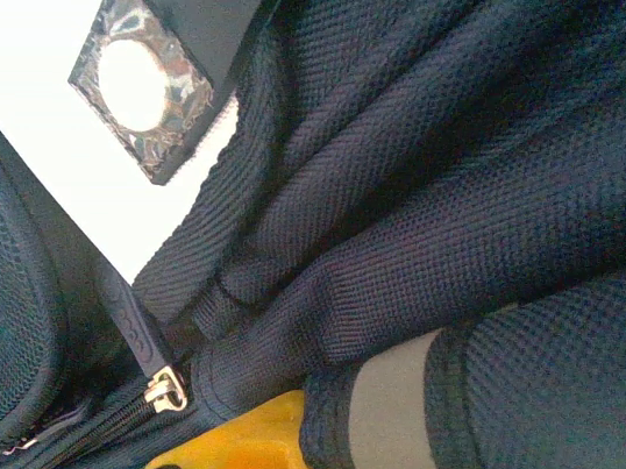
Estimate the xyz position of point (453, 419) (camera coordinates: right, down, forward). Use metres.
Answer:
(0.016, 0.021, 0.052)

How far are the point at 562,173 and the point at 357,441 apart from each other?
4.3 centimetres

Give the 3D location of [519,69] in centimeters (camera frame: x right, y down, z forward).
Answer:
(2.9, -2.3, 6.4)

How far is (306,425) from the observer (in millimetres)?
66

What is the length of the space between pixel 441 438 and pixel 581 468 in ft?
0.05

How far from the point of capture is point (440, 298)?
68mm

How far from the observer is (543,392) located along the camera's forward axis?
1.87 inches

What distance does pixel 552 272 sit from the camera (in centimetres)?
6.1

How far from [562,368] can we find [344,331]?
0.04 meters

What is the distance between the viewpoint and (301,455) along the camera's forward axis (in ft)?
0.21

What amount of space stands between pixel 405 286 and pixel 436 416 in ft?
0.07

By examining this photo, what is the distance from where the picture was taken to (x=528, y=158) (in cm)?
6.1

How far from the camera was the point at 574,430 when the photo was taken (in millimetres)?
45

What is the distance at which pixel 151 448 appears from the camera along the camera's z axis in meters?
0.12

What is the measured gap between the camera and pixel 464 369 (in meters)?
0.05

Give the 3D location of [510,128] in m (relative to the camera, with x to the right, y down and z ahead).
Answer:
(0.029, -0.016, 0.068)

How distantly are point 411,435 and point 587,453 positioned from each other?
0.060 feet
